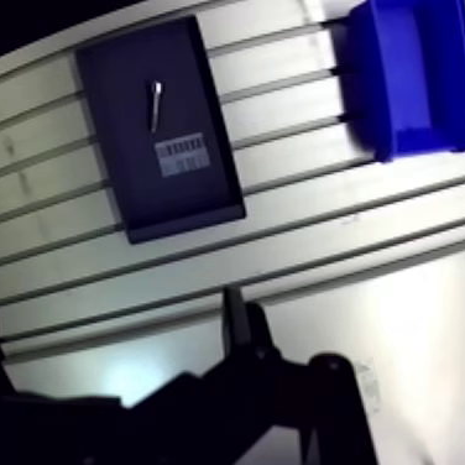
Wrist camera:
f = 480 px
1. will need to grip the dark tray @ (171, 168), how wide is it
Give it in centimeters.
12.6 centimeters
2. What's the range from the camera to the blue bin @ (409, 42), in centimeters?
43.3 centimeters
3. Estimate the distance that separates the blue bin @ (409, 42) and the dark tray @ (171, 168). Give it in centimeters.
29.3 centimeters
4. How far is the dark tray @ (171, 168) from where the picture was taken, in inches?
19.2 inches
